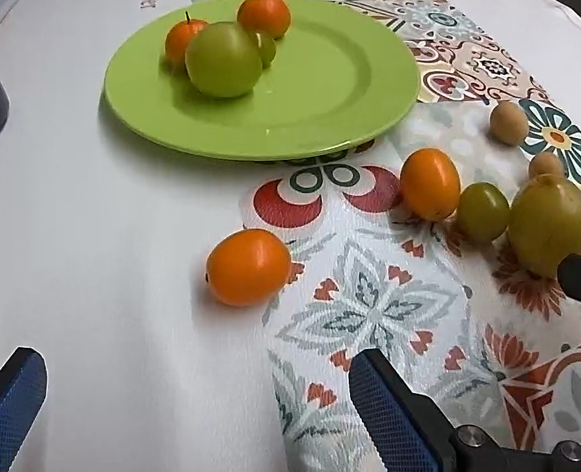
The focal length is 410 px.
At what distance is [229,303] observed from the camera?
162 millimetres

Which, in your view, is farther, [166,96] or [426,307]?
[166,96]

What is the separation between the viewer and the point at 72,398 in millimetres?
144

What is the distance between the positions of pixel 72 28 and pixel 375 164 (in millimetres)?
349

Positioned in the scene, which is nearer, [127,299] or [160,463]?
[160,463]

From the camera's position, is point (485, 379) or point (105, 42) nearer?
point (485, 379)

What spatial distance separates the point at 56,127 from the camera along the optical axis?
0.246 metres

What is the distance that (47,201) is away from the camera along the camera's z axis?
0.205m

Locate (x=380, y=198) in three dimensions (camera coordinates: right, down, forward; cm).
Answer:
(4.9, -2.0, 21.4)

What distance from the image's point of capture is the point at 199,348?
163 mm

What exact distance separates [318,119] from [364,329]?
124 mm

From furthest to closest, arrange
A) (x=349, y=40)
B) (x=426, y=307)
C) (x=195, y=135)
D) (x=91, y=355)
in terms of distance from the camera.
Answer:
1. (x=349, y=40)
2. (x=195, y=135)
3. (x=426, y=307)
4. (x=91, y=355)

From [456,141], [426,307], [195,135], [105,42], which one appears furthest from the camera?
[105,42]

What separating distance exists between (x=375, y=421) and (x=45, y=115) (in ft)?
0.968

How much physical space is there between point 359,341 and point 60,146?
0.219 meters

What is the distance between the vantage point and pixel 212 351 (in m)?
0.162

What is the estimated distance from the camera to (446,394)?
155 mm

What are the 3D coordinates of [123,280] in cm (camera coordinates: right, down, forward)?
(-7.8, 2.1, 17.9)

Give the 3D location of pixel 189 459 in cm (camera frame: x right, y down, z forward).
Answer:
(-3.5, 8.7, 13.6)

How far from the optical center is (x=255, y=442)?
142mm

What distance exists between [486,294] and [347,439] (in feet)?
0.318

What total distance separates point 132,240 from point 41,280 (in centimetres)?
5.3

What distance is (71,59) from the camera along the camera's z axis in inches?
11.96
